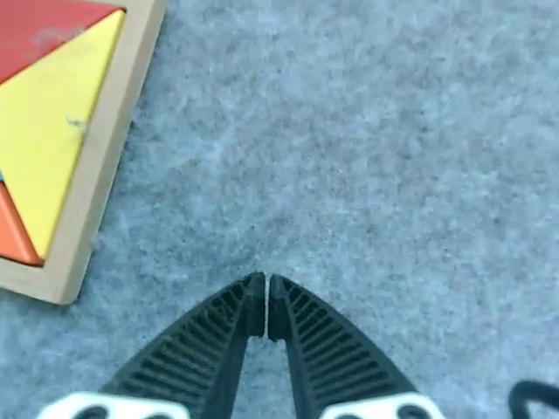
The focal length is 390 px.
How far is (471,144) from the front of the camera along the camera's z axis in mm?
134

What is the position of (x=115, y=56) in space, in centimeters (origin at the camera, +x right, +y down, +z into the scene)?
(-6.3, -5.6, 14.4)

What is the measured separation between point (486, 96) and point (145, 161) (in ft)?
0.404

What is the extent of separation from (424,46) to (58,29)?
0.135 metres

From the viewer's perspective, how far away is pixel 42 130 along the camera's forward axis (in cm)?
14.2

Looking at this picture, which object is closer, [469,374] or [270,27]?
[469,374]

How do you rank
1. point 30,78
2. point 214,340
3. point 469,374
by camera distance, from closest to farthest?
1. point 214,340
2. point 469,374
3. point 30,78

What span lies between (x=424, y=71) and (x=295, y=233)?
0.238 ft

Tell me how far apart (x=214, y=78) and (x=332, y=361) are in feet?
0.355

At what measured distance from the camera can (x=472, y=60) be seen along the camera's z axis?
13.8cm

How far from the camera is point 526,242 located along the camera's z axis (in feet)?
0.418

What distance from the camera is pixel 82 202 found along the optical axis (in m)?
0.138

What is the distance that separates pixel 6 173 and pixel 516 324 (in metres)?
0.180

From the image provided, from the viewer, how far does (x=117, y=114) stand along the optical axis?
142mm

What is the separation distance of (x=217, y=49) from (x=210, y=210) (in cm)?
6.2

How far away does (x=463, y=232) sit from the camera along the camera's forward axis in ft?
0.427

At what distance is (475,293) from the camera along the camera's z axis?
0.417 feet

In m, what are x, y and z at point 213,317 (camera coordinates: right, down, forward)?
(-0.020, 0.029, 0.105)

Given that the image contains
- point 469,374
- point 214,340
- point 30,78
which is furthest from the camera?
point 30,78

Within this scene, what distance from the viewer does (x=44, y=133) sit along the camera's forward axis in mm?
142

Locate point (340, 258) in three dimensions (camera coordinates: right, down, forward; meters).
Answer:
(0.017, 0.017, 0.133)

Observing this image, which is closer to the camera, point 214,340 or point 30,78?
point 214,340

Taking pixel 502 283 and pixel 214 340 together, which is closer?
pixel 214 340
